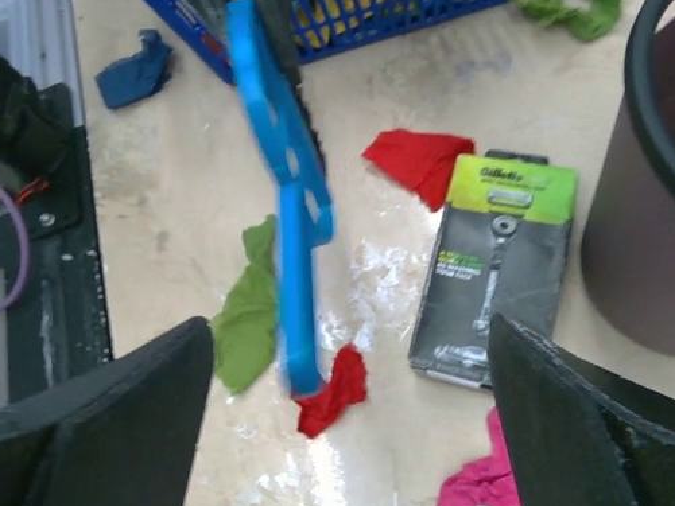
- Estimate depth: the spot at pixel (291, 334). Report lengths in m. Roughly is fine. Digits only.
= 0.16
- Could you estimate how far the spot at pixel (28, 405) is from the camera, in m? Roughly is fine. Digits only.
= 0.09
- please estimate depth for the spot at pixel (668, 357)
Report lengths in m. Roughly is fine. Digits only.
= 0.40
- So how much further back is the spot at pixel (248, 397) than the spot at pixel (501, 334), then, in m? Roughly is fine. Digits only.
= 0.34
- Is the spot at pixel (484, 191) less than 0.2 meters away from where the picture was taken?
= No.
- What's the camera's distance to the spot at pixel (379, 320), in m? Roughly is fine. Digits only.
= 0.47
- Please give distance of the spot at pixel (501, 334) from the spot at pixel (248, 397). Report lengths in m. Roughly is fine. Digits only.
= 0.38
